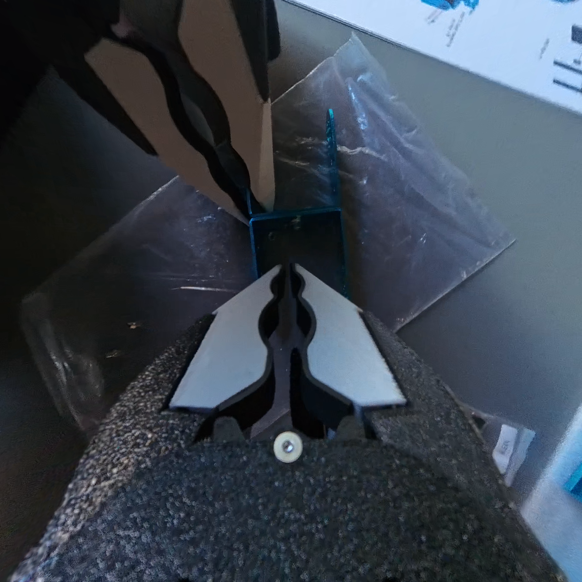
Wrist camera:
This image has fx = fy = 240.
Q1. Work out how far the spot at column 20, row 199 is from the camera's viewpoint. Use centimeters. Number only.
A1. 17.5

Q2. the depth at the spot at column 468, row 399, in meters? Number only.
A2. 0.165

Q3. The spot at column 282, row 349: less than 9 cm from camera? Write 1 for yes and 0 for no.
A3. 0

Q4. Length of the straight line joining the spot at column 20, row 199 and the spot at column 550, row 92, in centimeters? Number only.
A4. 37.5

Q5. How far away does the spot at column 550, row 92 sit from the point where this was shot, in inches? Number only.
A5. 6.5

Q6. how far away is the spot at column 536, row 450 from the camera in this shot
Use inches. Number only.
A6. 6.4

